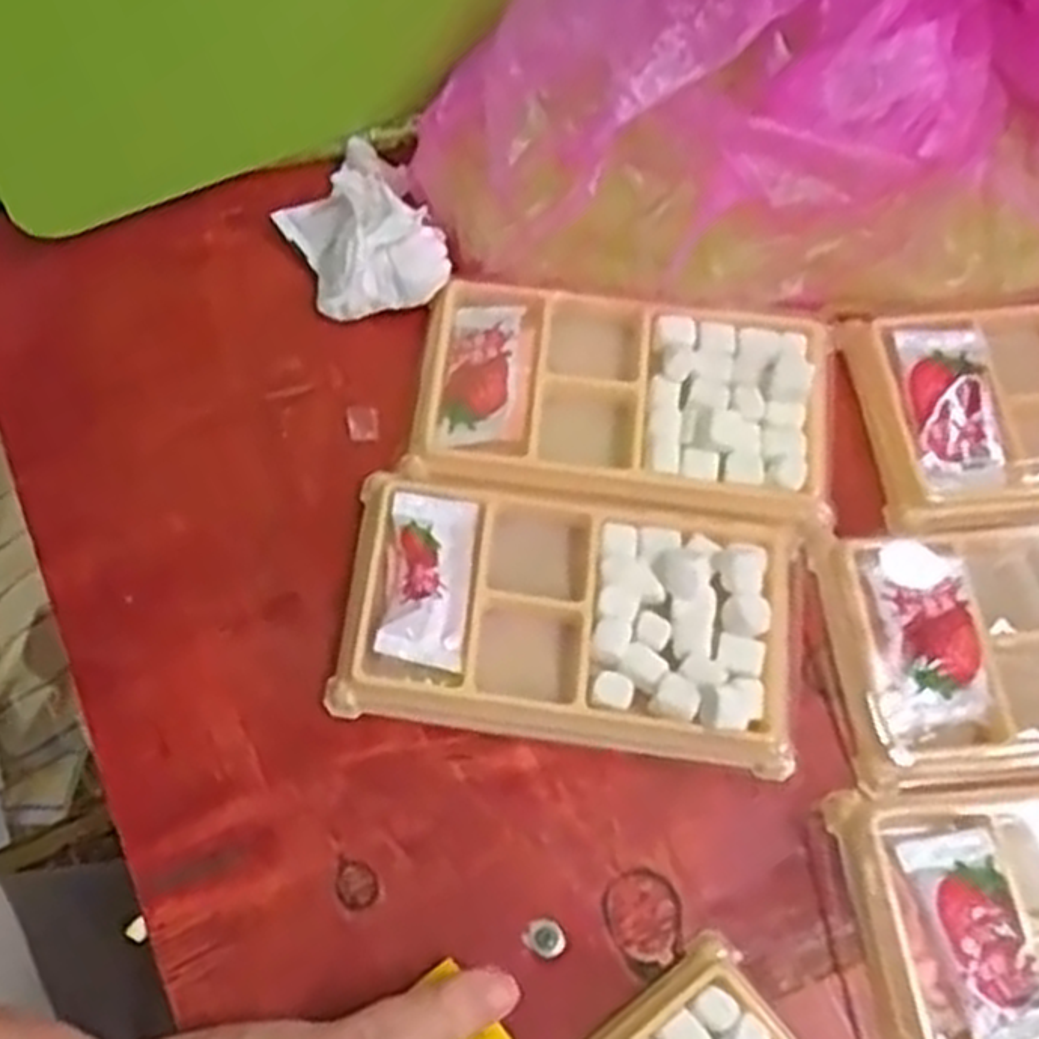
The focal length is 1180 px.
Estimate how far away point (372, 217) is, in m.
0.407
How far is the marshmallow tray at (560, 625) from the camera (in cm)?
36.5
